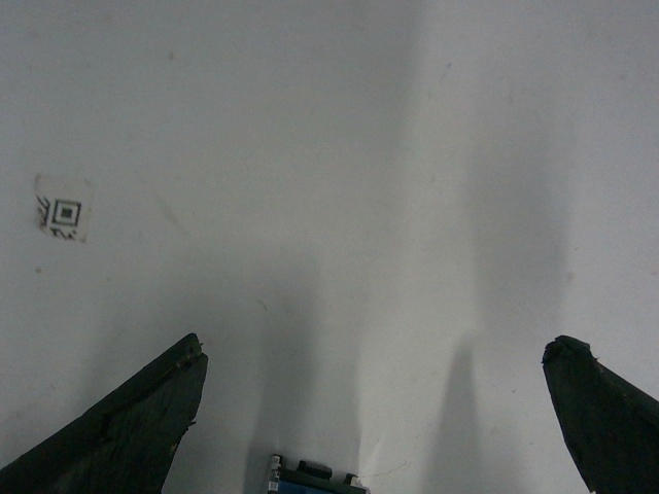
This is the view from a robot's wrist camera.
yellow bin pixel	yellow bin not visible
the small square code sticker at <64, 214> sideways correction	left 9 centimetres
